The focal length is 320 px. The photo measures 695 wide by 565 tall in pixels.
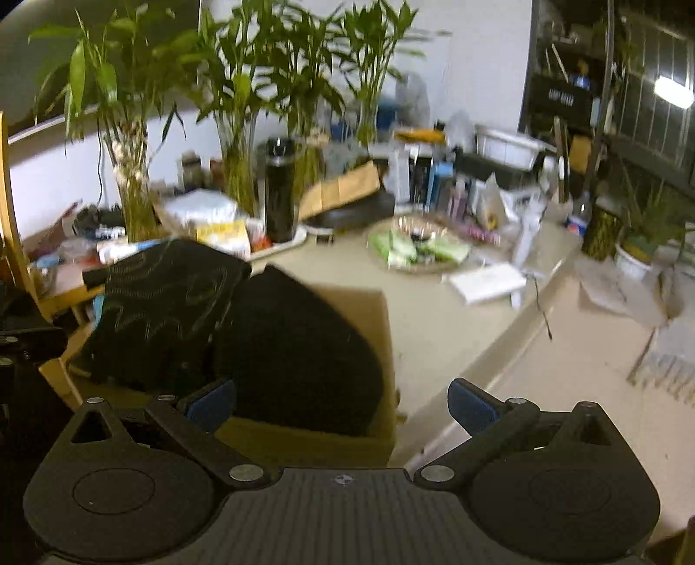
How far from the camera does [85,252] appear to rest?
2.150 ft

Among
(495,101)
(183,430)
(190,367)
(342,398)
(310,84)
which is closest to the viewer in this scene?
(183,430)

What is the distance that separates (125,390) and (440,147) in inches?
44.78

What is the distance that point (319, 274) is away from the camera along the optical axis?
0.633 m

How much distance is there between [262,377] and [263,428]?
36mm

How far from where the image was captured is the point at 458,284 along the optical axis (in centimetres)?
59.2

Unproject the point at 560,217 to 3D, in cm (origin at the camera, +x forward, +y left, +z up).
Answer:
(101.6, -83.2, 32.4)

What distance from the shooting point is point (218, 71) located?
53.0cm

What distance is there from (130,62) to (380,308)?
2.017 ft

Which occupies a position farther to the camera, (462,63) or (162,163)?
(462,63)

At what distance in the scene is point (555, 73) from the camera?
0.907 meters

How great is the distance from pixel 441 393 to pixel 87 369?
41.2cm

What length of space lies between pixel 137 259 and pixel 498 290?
58.3 cm

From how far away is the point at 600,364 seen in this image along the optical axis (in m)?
1.068

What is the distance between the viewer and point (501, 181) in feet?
2.751

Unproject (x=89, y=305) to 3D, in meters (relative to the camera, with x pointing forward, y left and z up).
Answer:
(0.753, 0.757, -0.013)

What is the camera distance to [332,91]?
0.762m

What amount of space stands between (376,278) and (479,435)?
56.6cm

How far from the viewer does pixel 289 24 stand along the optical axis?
0.556m

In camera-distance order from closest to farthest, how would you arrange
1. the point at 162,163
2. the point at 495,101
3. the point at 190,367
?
the point at 190,367
the point at 162,163
the point at 495,101

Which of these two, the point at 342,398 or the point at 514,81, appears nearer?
the point at 342,398

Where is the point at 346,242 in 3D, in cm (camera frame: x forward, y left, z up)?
(73.7, -0.6, 13.4)

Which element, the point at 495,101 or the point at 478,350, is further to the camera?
the point at 495,101
